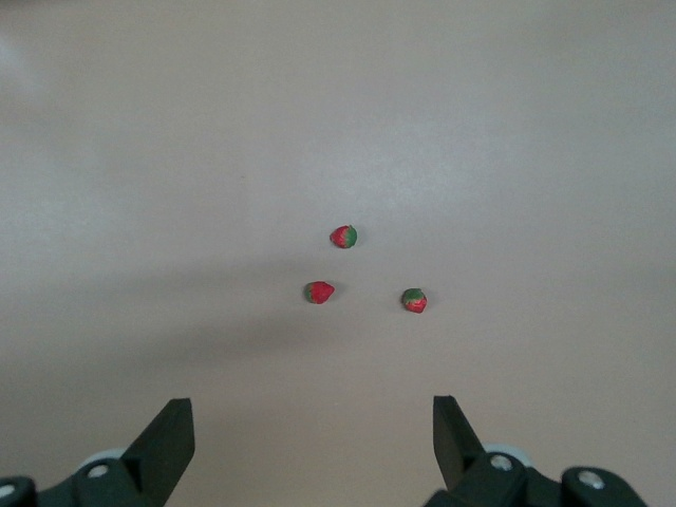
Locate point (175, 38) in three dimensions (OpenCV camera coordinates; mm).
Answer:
(-222, -292, 547)

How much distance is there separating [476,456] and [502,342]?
53.6 centimetres

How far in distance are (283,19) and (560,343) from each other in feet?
1.995

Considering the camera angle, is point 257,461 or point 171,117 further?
point 257,461

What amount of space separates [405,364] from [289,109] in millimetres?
400

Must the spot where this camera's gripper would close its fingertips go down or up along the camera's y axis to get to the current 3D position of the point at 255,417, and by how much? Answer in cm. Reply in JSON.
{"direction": "down", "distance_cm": 18.2}

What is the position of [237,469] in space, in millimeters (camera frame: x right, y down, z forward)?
(-156, 324, 613)

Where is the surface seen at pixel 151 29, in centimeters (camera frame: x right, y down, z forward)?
(-25.4, -30.4, 54.5)

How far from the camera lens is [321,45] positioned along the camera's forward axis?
552 millimetres

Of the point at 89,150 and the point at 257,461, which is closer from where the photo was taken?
the point at 89,150

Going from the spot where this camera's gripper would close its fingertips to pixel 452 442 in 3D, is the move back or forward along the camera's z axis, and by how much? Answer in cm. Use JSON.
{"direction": "back", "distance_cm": 4.2}

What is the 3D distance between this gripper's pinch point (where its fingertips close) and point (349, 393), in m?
0.466

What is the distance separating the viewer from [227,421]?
605 millimetres

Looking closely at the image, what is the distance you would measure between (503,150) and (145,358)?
0.593 metres

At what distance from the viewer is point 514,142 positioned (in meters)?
0.571

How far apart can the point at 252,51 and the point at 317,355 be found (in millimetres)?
434

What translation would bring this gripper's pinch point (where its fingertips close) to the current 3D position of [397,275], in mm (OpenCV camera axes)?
(93, -31, 425)

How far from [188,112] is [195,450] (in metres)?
0.491

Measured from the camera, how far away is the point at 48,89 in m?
0.549

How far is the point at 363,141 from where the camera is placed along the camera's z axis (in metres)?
0.567

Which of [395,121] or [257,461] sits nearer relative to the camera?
[395,121]

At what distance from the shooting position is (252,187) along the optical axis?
570 mm

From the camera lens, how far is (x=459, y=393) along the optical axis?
2.003 ft

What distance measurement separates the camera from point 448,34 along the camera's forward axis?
21.82 inches

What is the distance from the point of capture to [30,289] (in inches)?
22.64
